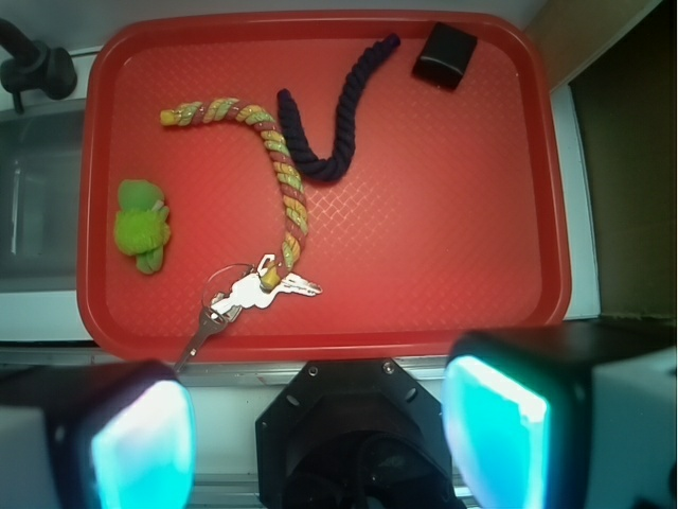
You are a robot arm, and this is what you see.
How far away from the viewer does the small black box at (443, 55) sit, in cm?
30.1 centimetres.
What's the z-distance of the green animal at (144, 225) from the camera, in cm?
28.7 centimetres.
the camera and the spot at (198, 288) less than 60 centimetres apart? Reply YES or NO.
YES.
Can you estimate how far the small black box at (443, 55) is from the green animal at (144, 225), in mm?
299 millimetres.
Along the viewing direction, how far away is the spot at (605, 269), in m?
0.306 metres.
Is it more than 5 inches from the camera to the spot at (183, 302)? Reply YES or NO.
YES.
